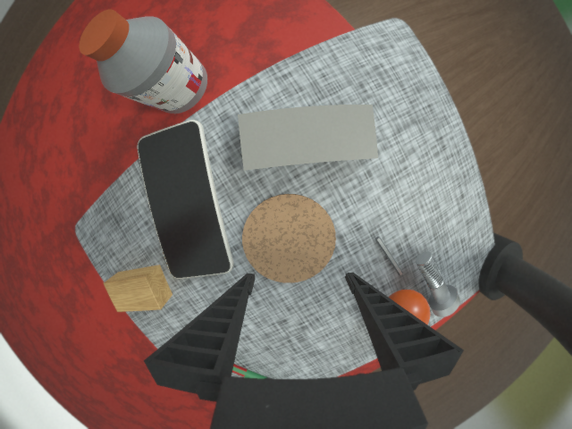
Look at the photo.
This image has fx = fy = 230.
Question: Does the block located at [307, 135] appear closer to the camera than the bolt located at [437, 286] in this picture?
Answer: yep

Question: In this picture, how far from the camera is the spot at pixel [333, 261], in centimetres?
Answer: 23

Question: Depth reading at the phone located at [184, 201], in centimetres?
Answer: 20

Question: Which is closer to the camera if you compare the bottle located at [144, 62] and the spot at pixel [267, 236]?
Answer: bottle located at [144, 62]

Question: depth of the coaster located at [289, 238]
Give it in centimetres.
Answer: 22

